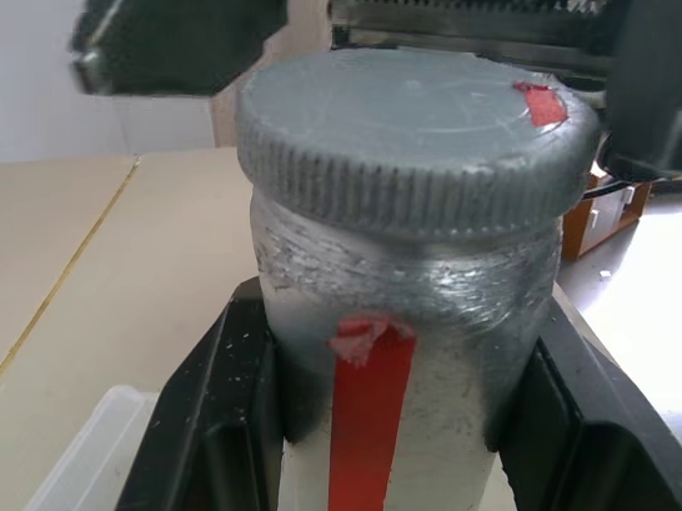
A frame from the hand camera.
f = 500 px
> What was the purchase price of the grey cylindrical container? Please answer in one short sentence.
The price of the container cannot be determined from the photo.
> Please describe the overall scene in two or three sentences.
A grey cylindrical container with a ridged cap and red markings stands between the dark jaws of a gripper. Behind it is a pale, cream-coloured surface with a thin yellowish line running across it. A brown and grey piece of furniture and a shiny floor are visible in the background on the right.
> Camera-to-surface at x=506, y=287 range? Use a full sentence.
Looking through the camera, the surface at x=506, y=287 is about 58 millimetres away.
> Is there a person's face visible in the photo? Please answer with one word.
No
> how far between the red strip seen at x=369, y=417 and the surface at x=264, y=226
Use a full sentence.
The segment joining the red strip seen at x=369, y=417 and the surface at x=264, y=226 has a length of 29 millimetres.
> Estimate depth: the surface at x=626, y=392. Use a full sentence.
The z-distance from the camera to the surface at x=626, y=392 is 62 millimetres.
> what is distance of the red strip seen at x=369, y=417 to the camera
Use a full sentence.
The red strip seen at x=369, y=417 lies at roughly 65 millimetres from the camera.
